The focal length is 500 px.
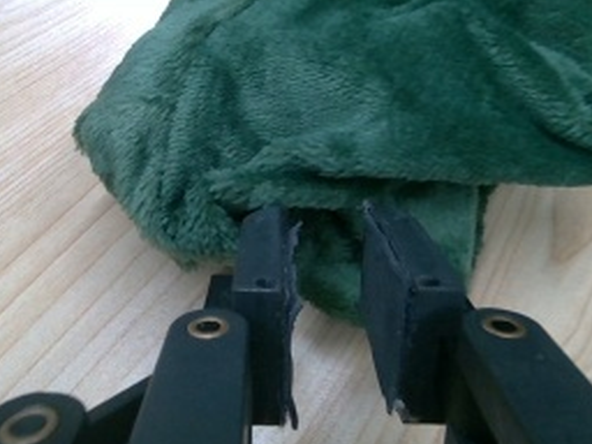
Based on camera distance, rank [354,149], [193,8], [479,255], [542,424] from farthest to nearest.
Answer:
[479,255] > [193,8] > [354,149] > [542,424]

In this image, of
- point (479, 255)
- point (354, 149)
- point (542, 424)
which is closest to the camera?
point (542, 424)

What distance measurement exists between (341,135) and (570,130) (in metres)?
0.052

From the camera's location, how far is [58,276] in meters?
0.149

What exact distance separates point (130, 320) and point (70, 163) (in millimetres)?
63

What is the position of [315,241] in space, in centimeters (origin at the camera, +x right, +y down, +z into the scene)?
(0.4, 0.4, 11.2)

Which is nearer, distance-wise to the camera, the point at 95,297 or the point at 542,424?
the point at 542,424

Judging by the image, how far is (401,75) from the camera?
0.113m

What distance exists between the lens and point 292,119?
114 mm

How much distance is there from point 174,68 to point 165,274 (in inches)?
2.44

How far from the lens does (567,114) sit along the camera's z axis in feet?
0.376

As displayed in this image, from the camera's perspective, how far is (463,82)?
0.114 m

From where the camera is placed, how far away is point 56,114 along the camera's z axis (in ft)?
0.588

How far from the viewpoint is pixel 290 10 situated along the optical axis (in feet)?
0.412

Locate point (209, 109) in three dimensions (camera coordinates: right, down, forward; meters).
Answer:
(-0.020, -0.026, 0.114)

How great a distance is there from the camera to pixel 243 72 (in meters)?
0.117

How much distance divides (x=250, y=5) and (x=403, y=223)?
0.243ft

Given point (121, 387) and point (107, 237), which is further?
point (107, 237)

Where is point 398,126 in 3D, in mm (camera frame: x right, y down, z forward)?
(22, -21, 109)

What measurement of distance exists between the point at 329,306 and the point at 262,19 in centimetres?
7.2

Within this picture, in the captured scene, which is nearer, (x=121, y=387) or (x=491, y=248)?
(x=121, y=387)

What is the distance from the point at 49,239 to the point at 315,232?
93mm

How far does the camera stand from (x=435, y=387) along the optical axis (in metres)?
0.078
